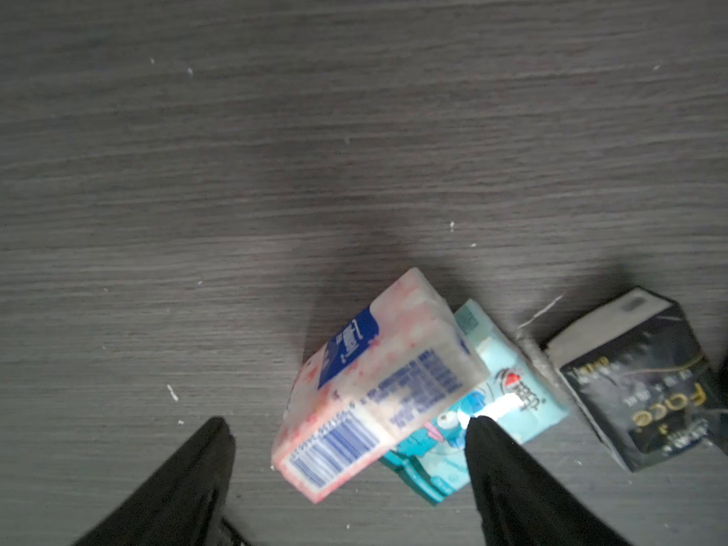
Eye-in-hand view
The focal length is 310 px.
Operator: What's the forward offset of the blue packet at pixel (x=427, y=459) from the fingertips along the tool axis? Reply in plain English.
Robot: For the fingertips to be even with the blue packet at pixel (x=427, y=459), the arm must advance 1.6 cm.
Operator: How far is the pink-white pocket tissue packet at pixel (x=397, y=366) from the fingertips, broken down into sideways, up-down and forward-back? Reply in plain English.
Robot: Relative to the jaws and in their own frame, the pink-white pocket tissue packet at pixel (x=397, y=366) is 1.6 cm to the right, 2.1 cm up and 0.6 cm forward.
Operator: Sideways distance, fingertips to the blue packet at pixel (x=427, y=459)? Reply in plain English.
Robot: The sideways correction needed to align the end effector with the blue packet at pixel (x=427, y=459) is 3.5 cm to the right.
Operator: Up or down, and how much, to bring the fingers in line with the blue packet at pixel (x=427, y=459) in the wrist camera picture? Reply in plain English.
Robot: Aligning the fingers with the blue packet at pixel (x=427, y=459), as seen in the wrist camera, takes a vertical move of 3.7 cm down.
